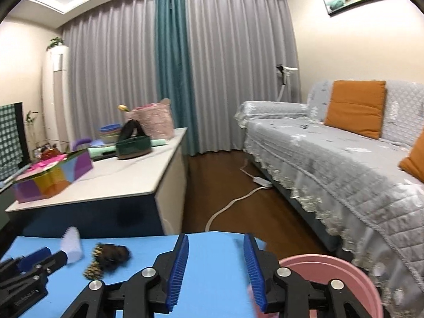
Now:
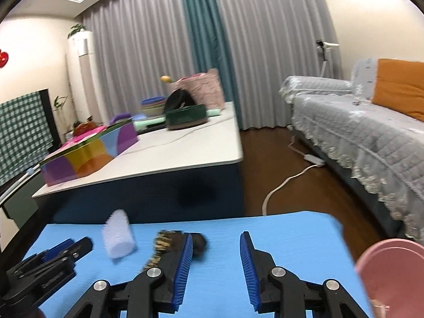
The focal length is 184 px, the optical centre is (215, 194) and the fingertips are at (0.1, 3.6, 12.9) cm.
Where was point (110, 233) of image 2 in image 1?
[65, 244]
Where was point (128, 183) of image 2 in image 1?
[80, 206]
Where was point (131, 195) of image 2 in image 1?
[82, 216]
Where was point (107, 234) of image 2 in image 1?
[63, 246]
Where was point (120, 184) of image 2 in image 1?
[74, 207]
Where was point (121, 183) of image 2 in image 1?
[75, 206]
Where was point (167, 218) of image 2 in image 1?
[107, 235]
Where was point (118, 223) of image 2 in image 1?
[71, 237]
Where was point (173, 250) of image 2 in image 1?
[103, 256]
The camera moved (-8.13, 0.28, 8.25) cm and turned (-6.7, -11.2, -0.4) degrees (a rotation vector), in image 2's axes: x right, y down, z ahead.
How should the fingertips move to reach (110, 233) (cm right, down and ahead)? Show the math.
Match in image 1: (65, 244)
Lens distortion: too large to triangulate
Depth ≈ 26.2 cm
Right of the camera ≈ -17.4 cm
Down from the camera ≈ 6.4 cm
From the fingertips = (right, down, depth) - fingertips = (-17.4, 6.4, 26.2) - (0.1, 3.6, 12.9) = (-17.5, 2.8, 13.3) cm
Between the fingers? no
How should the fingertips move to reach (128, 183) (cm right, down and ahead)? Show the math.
Match in image 1: (80, 206)
Lens distortion: too large to triangulate
Depth ≈ 27.6 cm
Right of the camera ≈ -14.2 cm
Down from the camera ≈ -1.8 cm
From the fingertips = (right, down, depth) - fingertips = (-14.2, -1.8, 27.6) - (0.1, 3.6, 12.9) = (-14.3, -5.4, 14.7) cm
Between the fingers? no
